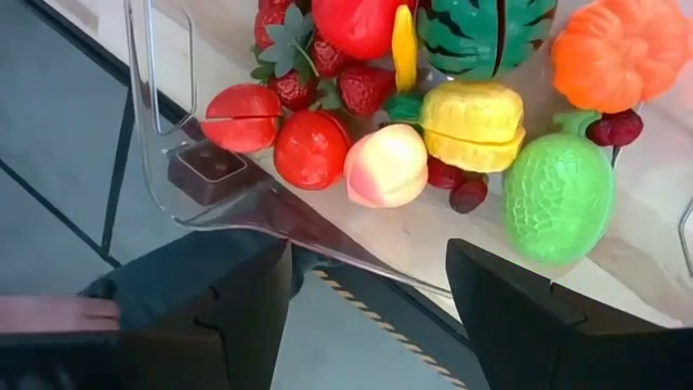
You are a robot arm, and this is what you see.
Say whether the small strawberry @ x=297, y=93 is less than 200 millimetres from the pincer tips. (Y/N)
=> Y.
How much reach is still needed along the approach axis to get level with the yellow banana @ x=405, y=53? Roughly is fine. Spell it out.
=> One hundred three millimetres.
how far to the small watermelon @ x=482, y=36 from the fingertips
Roughly is fine. Spell it out.
=> One hundred eight millimetres.
What's the sideways correction so the jaws line up with the yellow banana @ x=405, y=53? Roughly is fine. Spell it out.
=> Right by twenty-one millimetres.
My hand camera: how far up or down to the yellow banana @ x=405, y=53 from my aim? Roughly is fine. Spell it out.
=> Up by sixty millimetres.
